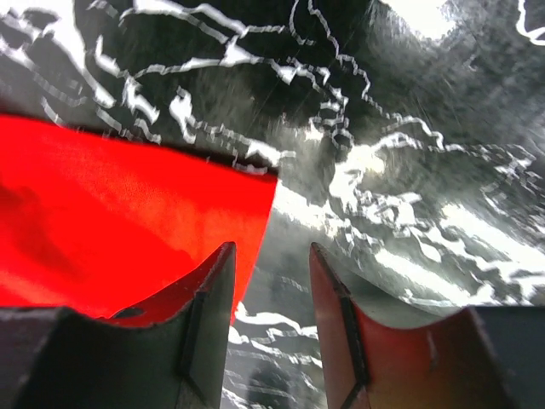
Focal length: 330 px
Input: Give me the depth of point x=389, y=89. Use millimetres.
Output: Measured from the camera, point x=389, y=89 is 125 millimetres away.
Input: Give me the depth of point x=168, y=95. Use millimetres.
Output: Measured from the camera, point x=168, y=95 is 138 millimetres away.
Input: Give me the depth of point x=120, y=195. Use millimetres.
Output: Measured from the camera, point x=120, y=195 is 174 millimetres away.
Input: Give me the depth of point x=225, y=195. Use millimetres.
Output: Measured from the camera, point x=225, y=195 is 169 millimetres away.
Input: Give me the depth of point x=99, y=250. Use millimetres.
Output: Measured from the camera, point x=99, y=250 is 191 millimetres away.
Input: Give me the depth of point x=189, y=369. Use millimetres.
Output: Measured from the camera, point x=189, y=369 is 71 millimetres away.
